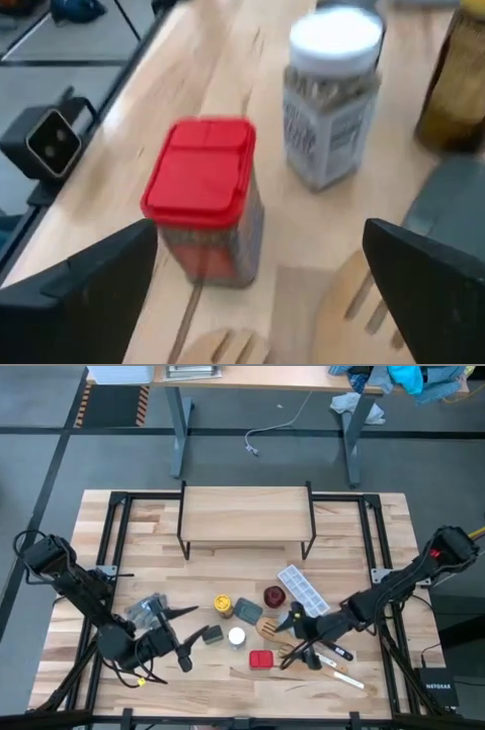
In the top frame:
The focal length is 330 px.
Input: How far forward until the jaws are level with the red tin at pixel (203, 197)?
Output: roughly 3.8 centimetres
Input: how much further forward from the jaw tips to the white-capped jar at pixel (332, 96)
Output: roughly 7.8 centimetres
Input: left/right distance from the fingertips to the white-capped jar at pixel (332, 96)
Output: right by 4.1 centimetres
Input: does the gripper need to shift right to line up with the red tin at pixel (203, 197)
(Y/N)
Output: N
